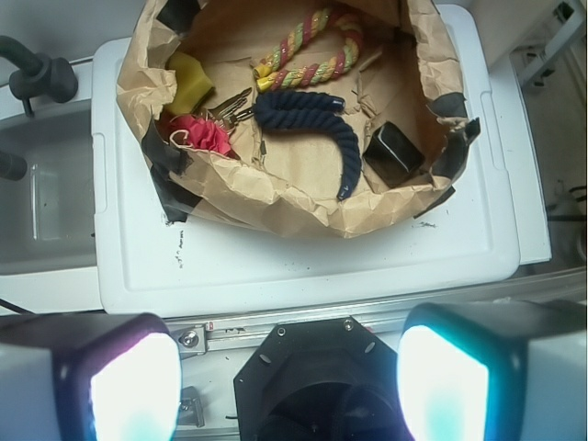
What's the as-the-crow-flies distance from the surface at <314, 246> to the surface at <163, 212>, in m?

0.153 m.

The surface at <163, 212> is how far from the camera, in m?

0.300 m.

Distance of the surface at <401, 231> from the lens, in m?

0.290 m.

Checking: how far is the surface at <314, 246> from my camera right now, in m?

0.292 m.

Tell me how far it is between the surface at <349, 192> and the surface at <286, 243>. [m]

0.077 m.

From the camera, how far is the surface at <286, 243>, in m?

0.293 m.

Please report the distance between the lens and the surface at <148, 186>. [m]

0.303 m.

